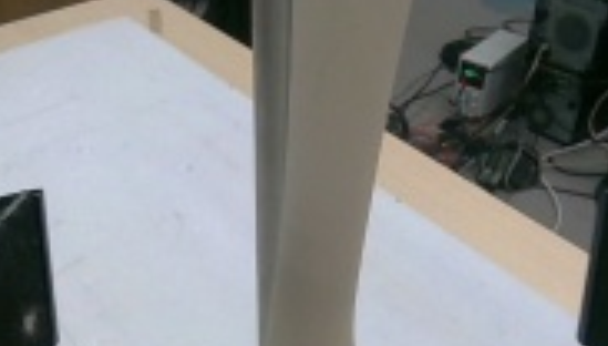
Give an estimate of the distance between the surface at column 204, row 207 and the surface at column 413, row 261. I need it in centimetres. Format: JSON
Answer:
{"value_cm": 14.0}
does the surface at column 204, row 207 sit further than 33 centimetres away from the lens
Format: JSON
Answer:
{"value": true}
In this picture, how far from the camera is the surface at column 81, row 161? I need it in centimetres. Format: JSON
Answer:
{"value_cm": 51.8}
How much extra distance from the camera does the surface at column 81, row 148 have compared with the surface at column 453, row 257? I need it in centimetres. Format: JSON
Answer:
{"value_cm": 10.2}
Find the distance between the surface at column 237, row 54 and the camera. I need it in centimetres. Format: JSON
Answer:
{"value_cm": 67.5}
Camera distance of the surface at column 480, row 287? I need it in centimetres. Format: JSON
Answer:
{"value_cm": 41.1}
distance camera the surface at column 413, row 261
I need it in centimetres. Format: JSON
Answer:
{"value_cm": 43.0}
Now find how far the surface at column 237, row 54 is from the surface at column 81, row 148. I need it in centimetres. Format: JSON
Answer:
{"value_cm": 19.8}
